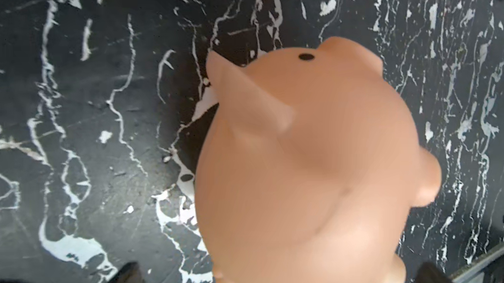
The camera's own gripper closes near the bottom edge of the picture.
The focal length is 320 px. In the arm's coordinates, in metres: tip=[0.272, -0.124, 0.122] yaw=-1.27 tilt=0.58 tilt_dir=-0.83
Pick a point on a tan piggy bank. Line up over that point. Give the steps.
Tan piggy bank: pixel (305, 175)
Going straight down, the gripper lands at: (233, 217)
Error right in the picture ≈ 0.021 m
Error up in the picture ≈ 0.018 m
Picture right, in the arm's axes = (cos(yaw), sin(yaw)) = (cos(-1.27), sin(-1.27)) = (0.296, -0.955)
Picture up, in the arm's axes = (-sin(yaw), cos(yaw)) = (0.955, 0.296)
Move = error right × picture right + error up × picture up = 0.021 × (0.296, -0.955) + 0.018 × (0.955, 0.296) = (0.023, -0.015) m
New position = tip + move = (0.272, -0.124) + (0.023, -0.015) = (0.295, -0.139) m
Distance to move = √(0.023² + (-0.015)²) = 0.027 m
Lined up to begin with (within 0.02 m)? 0.027 ≥ 0.02, so no
